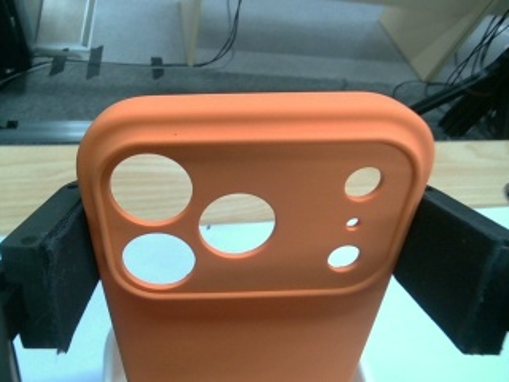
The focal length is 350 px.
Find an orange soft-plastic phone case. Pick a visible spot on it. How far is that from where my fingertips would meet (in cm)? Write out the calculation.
Where the fingertips would meet: at (237, 197), depth: about 11.2 cm
Orange soft-plastic phone case: at (266, 315), depth: about 8.3 cm
Ahead = object depth - fingertip depth = 8.3 - 11.2 = -2.9 cm
Right of the fingertips: about 0.4 cm
Down from the fingertips: about 2.8 cm
Straight-line distance = sqrt(ahead^2 + right^2 + down^2) = sqrt((-2.9)^2 + 0.4^2 + 2.8^2) = 4.1 cm
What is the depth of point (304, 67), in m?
1.639
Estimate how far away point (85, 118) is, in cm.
126.5
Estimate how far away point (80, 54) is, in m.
1.484
